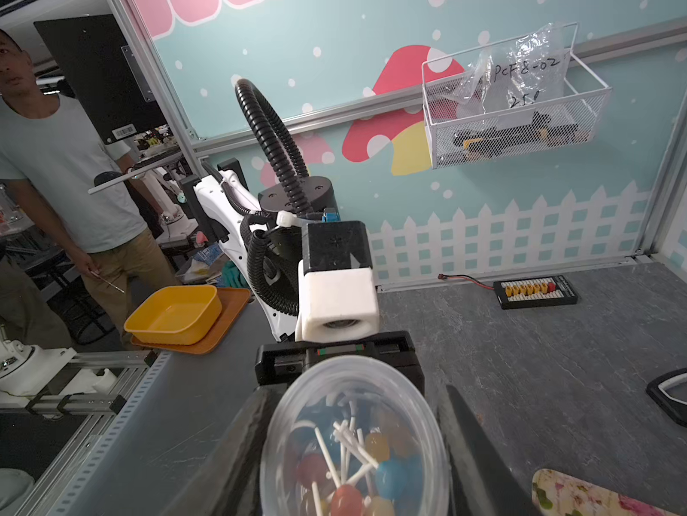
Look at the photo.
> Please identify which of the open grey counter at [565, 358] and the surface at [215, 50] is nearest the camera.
The open grey counter at [565, 358].
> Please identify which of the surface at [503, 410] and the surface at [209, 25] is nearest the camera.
The surface at [503, 410].
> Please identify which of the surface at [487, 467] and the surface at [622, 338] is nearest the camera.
The surface at [487, 467].
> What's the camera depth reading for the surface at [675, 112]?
About 20.2 inches.
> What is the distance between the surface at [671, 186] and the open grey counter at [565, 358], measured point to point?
About 14.6 inches.
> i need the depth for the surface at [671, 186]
About 20.8 inches.
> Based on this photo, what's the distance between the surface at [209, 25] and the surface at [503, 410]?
About 32.7 inches.
